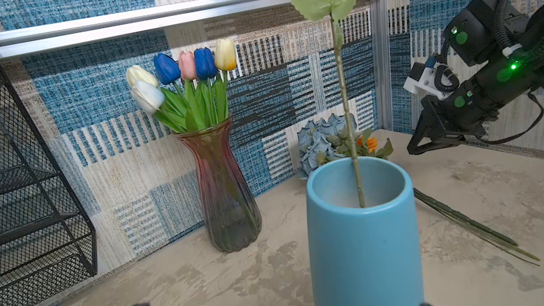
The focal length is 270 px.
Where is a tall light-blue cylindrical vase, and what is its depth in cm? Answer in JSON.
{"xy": [364, 243], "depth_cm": 16.6}
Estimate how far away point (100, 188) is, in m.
0.488
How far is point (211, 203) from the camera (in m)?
0.455
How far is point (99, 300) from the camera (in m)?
0.444
